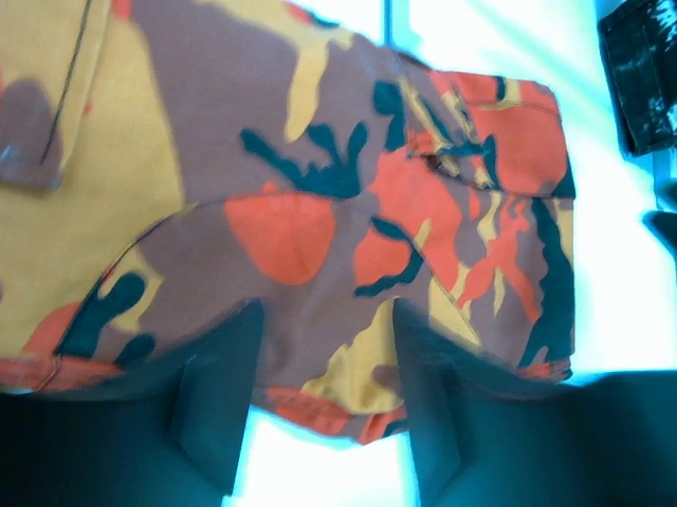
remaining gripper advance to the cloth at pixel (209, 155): 7.8cm
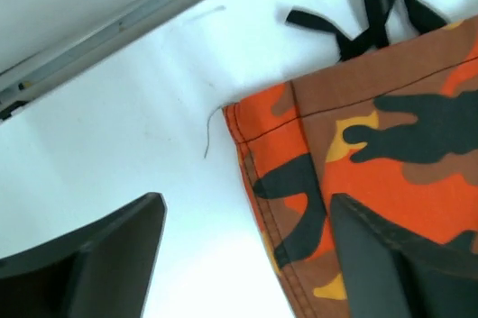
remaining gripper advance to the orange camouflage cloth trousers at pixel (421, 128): 6.2cm
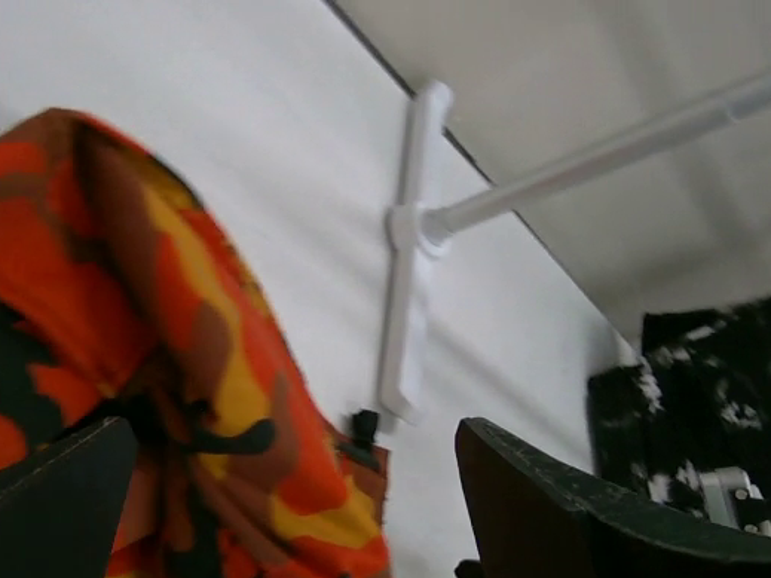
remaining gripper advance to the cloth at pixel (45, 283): 8.7cm
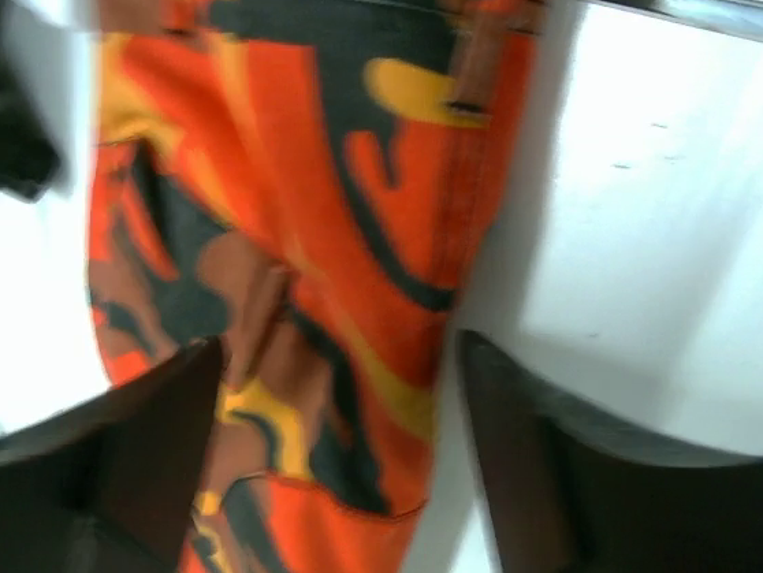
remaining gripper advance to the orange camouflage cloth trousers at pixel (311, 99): 3.8cm
